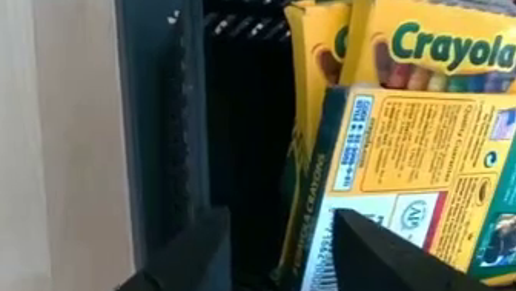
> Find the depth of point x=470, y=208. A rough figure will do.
16 cm.
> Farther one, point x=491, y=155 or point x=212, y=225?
Point x=491, y=155.
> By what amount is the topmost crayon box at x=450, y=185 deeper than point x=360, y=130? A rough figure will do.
2 cm.
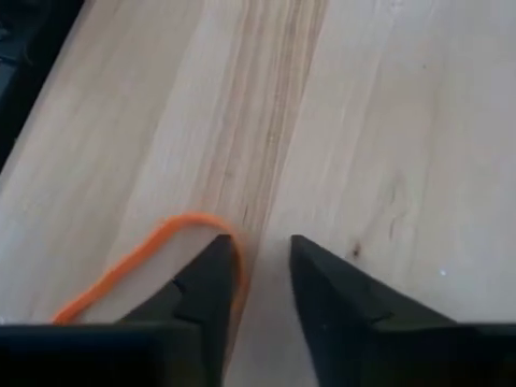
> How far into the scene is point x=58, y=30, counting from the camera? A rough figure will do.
13 cm.
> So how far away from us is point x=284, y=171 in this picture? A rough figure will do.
11 cm.
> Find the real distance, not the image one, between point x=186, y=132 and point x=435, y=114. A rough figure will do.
8 cm.
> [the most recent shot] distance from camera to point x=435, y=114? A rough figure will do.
12 cm.
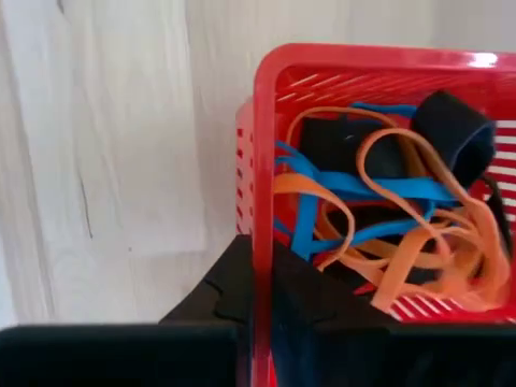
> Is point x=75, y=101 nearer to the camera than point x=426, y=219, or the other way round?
Point x=426, y=219.
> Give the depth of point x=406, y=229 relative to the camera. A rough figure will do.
14 cm.
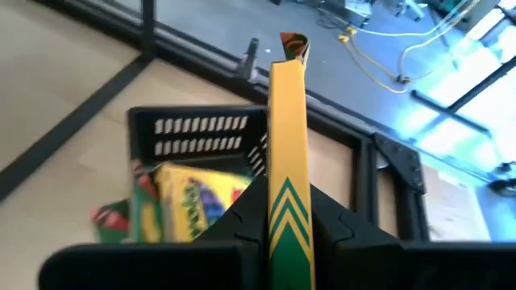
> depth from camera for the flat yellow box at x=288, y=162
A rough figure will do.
7 cm.
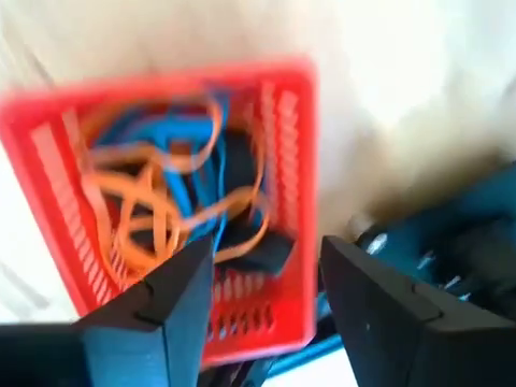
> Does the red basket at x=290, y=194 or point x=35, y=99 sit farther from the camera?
The red basket at x=290, y=194.
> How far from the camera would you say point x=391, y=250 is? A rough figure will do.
22 cm.
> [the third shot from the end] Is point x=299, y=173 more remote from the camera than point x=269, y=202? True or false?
True.
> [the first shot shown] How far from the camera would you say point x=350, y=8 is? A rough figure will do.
14 cm.
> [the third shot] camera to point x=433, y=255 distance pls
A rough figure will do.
14 cm.
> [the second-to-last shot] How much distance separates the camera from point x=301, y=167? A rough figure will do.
7 cm.
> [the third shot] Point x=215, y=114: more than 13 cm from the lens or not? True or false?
True.
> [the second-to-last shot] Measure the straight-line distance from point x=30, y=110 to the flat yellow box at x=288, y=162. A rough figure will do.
24 cm.
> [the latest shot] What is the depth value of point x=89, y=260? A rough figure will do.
17 cm.
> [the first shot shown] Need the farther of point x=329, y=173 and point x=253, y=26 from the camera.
Point x=253, y=26.
